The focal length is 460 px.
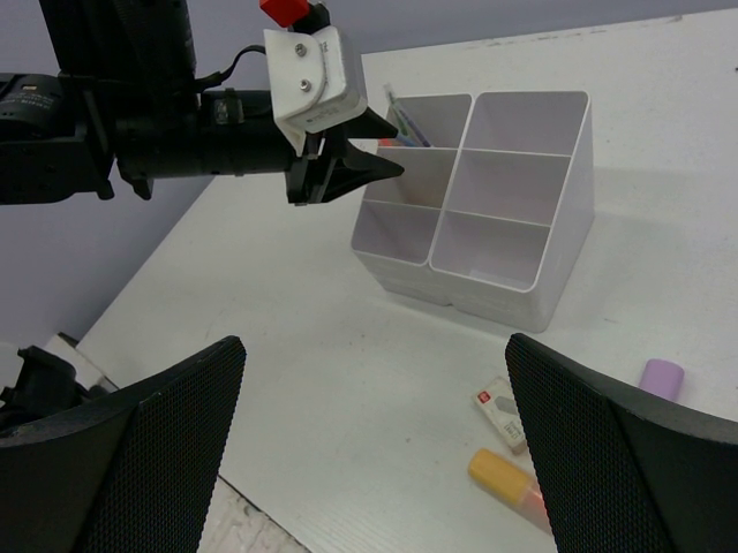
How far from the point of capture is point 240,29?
0.852m

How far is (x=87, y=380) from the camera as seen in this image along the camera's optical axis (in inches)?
24.68

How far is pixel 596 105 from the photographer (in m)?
0.511

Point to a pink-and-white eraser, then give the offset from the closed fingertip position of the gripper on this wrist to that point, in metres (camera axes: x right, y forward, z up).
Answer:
(504, 410), offset (0.098, 0.198, -0.080)

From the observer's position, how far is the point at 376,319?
0.474 metres

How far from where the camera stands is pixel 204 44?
2.644 ft

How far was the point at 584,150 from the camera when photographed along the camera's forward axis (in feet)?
1.136

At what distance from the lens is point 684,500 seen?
0.064 meters

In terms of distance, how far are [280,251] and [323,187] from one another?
29.3 cm

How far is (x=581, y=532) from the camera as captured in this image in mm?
97

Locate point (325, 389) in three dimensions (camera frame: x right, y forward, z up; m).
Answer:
(-0.052, 0.451, -0.106)

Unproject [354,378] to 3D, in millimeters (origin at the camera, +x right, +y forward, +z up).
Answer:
(-23, 444, -93)

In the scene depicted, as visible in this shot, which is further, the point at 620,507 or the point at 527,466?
the point at 527,466

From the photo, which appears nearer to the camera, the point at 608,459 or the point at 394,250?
the point at 608,459

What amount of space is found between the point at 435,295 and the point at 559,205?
5.69 inches

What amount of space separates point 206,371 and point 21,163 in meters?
0.244

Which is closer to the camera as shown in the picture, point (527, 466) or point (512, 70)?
point (527, 466)

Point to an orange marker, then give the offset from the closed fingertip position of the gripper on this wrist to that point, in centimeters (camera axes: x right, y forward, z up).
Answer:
[507,475], offset (9.3, 17.0, -11.8)

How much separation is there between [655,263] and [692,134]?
15.7cm
